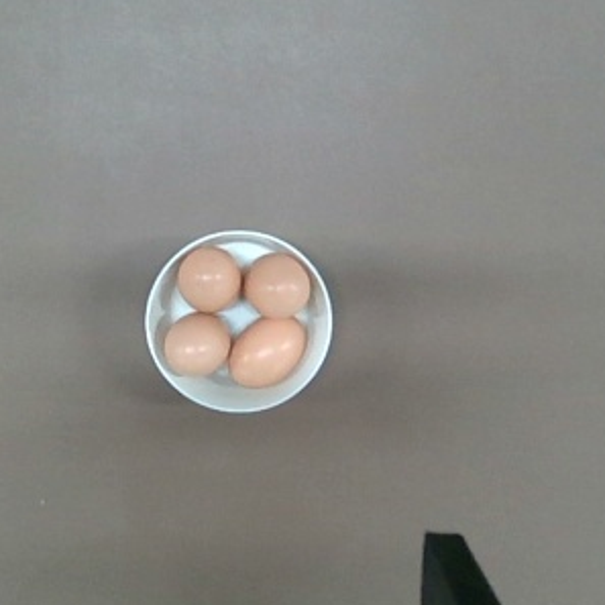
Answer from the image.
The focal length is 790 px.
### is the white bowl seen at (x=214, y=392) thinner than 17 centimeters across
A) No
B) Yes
B

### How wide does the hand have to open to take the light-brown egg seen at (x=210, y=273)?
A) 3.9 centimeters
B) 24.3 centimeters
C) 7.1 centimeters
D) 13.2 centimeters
A

